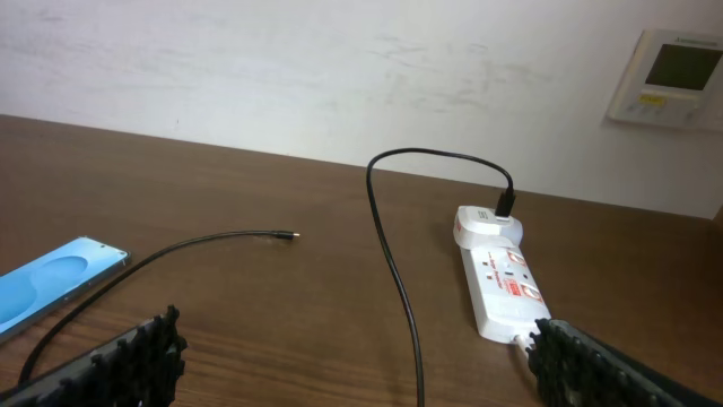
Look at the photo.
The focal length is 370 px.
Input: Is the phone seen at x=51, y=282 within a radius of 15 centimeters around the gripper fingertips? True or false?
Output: False.
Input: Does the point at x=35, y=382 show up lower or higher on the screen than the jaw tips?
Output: Lower.
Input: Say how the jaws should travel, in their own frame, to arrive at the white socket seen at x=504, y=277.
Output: Right 14.2 centimeters; down 14.5 centimeters; forward 22.6 centimeters.
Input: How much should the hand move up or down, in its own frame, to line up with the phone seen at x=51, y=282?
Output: Down 12.3 centimeters.
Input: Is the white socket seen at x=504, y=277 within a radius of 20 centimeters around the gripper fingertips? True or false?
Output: False.
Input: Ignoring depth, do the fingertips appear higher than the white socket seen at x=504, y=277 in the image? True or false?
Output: False.
